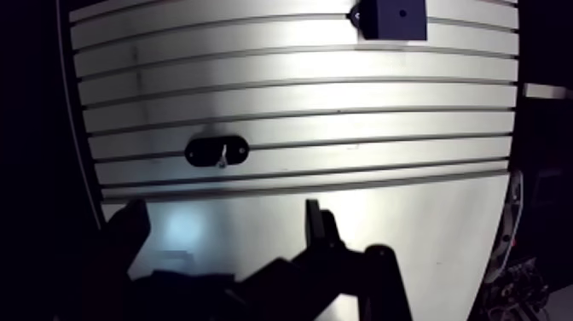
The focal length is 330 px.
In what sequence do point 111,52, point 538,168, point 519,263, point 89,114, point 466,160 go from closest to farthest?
point 111,52 < point 89,114 < point 466,160 < point 538,168 < point 519,263

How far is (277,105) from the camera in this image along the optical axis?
0.499 metres

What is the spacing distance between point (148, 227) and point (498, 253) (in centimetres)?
72.9

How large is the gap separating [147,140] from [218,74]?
16.4 centimetres

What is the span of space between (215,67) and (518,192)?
0.628 m

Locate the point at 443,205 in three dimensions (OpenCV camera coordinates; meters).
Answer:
(0.303, 0.068, 0.562)

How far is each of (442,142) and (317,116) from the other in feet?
0.753

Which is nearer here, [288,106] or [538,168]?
[288,106]

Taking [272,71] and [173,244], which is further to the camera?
[173,244]

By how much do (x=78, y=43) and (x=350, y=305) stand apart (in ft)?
2.388

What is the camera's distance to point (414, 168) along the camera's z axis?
21.45 inches

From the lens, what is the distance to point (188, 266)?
1.939 ft

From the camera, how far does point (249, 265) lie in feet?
1.950

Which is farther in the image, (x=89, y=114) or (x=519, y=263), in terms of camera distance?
(x=519, y=263)

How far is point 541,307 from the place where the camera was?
1584 millimetres

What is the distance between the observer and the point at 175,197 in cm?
54.3

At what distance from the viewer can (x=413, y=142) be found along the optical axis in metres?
0.526

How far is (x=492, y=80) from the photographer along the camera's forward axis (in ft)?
1.607

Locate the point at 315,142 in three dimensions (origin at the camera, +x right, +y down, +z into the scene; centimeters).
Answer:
(5.1, -4.4, 52.7)

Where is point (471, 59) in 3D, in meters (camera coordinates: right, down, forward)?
(0.326, -0.190, 0.472)

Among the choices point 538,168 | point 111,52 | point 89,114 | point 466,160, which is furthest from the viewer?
point 538,168

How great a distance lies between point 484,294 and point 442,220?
183.7 cm

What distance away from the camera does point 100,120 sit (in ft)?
1.629
